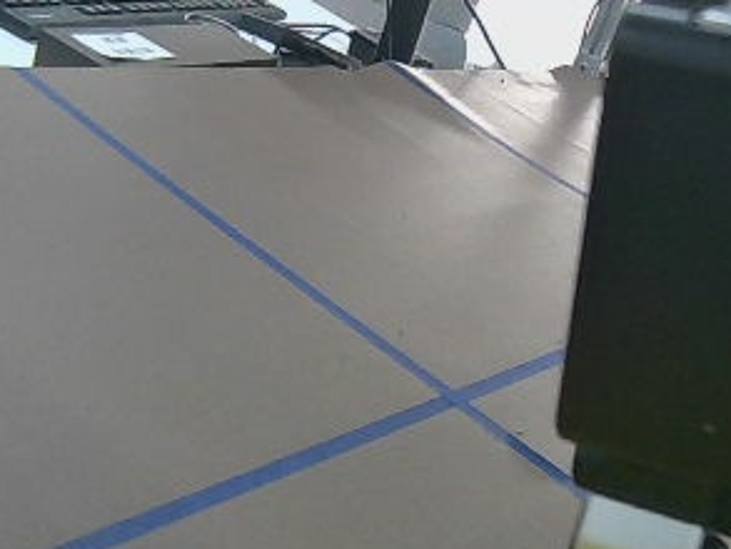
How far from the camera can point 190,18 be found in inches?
52.24

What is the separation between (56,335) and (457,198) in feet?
1.34

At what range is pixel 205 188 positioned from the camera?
74.9 cm

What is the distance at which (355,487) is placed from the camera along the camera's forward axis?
0.52m

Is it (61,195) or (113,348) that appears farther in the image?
(61,195)

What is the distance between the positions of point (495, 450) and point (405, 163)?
1.229ft

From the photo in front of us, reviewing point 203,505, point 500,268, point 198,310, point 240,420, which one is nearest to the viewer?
point 203,505

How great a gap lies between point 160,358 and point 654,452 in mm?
427

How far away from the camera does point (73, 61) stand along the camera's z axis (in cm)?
98.1

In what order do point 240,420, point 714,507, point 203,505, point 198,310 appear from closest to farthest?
point 714,507 → point 203,505 → point 240,420 → point 198,310

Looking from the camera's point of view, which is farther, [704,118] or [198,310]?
[198,310]

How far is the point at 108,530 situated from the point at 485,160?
1.999ft

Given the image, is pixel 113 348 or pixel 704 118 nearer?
pixel 704 118

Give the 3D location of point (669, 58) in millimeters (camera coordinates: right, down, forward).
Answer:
(37, -26, 140)

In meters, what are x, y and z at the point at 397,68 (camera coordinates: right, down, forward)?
(0.033, -0.200, 1.142)

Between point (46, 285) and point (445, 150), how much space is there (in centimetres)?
45.9

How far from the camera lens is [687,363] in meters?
0.15

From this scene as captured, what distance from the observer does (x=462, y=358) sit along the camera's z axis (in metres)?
0.67

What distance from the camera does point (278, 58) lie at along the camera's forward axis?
116.2cm

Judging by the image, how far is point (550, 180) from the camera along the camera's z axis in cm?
100.6

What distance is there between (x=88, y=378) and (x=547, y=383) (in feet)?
0.88

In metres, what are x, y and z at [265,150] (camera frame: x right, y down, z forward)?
(-0.070, -0.087, 0.838)

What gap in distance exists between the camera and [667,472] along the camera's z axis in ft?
0.55
